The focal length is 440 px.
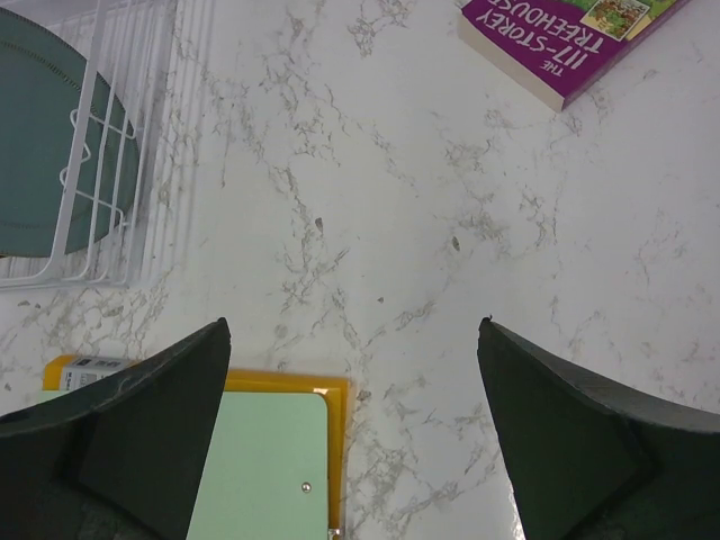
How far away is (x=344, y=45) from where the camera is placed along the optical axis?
461mm

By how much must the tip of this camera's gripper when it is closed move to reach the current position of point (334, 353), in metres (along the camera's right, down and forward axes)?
(-0.018, 0.051, 0.235)

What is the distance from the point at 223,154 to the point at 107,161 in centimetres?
11.3

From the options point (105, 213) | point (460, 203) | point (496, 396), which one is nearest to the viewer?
point (496, 396)

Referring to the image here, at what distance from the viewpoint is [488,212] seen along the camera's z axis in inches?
14.89

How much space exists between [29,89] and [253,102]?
0.223 m

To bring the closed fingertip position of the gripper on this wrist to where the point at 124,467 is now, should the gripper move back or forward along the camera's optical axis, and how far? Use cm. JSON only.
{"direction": "back", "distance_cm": 6.6}

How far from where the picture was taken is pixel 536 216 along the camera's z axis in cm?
36.7

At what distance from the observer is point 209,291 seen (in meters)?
0.432

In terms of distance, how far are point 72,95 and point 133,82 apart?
0.095m

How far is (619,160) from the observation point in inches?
14.17

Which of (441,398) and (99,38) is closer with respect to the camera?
(441,398)

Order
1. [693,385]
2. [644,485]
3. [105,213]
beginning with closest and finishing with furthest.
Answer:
[644,485] < [693,385] < [105,213]

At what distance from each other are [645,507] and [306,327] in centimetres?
34.4

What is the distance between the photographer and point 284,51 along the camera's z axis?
482 mm

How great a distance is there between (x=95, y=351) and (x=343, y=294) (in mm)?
273

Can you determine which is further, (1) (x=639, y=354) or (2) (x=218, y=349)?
(1) (x=639, y=354)

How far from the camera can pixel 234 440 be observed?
14.48 inches

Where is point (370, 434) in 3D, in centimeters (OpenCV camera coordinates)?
(1.0, 13.4, 36.0)

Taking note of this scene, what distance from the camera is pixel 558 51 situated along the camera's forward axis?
1.215 feet

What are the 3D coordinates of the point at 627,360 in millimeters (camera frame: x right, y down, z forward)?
(200, 66, 324)

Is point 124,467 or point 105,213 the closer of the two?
point 124,467

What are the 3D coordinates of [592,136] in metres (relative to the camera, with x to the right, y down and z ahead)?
(0.199, -0.114, 0.370)

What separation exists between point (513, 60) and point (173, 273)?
0.380 meters

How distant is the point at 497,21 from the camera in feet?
1.281

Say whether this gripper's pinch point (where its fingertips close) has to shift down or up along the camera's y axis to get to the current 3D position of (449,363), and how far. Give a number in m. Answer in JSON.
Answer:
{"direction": "down", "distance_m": 0.055}

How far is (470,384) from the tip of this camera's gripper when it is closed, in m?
0.230
